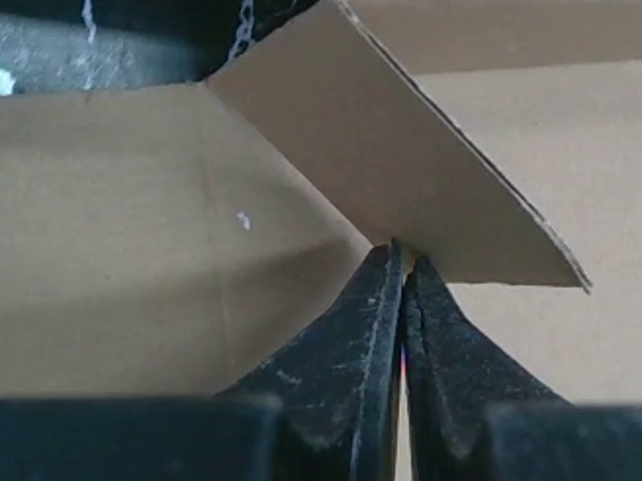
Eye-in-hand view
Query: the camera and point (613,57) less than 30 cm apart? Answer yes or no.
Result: yes
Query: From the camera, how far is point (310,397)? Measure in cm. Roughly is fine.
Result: about 8 cm
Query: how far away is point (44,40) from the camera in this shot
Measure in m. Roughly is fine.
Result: about 0.14 m
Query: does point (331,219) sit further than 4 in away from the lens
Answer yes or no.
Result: yes
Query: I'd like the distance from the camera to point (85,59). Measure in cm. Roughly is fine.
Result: about 14 cm
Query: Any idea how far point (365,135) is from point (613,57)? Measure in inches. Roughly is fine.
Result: about 4 in
